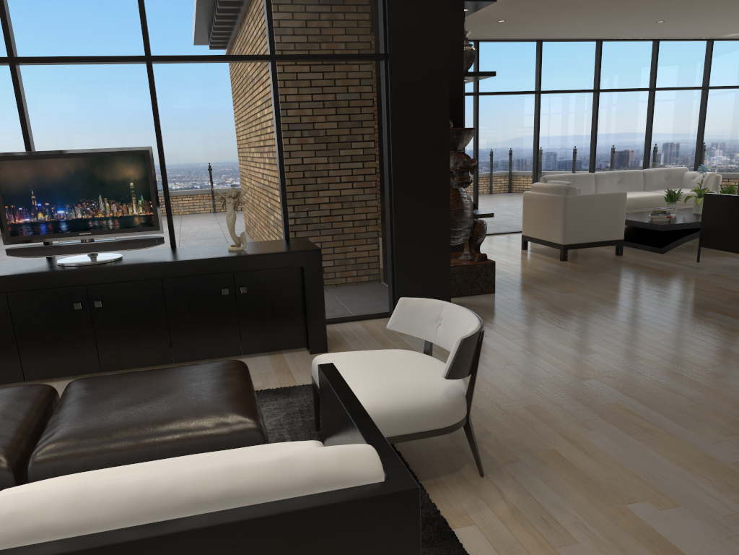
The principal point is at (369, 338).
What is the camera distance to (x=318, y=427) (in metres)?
3.24

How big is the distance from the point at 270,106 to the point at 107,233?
1526 millimetres

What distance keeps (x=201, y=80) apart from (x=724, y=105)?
9196 millimetres

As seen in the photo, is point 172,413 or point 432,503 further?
point 432,503

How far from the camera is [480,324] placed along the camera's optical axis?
8.67 ft

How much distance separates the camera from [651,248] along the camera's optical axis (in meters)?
7.75

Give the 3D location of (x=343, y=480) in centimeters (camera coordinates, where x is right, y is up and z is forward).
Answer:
(-5, -28, 126)

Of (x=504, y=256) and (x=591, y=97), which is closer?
(x=504, y=256)

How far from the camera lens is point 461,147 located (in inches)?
230

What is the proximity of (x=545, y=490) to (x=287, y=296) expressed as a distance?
2.40 meters

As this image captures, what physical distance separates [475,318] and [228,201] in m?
2.30

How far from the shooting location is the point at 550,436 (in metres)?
3.11

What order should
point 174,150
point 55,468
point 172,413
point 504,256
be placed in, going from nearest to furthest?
point 55,468 < point 172,413 < point 174,150 < point 504,256

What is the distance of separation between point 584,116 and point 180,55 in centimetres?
712

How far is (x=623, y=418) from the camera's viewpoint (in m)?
3.27

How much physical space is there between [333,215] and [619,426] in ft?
9.22

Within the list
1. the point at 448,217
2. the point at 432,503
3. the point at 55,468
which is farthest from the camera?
the point at 448,217

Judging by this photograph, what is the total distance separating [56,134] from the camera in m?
4.40

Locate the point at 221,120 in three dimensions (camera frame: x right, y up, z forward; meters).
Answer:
(-1.08, 1.59, 4.66)

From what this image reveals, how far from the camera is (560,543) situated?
7.51 ft

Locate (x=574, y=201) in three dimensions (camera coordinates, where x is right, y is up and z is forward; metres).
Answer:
(2.33, 1.56, 7.26)

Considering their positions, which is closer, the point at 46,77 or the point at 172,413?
the point at 172,413

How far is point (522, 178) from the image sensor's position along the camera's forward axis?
9.69 meters
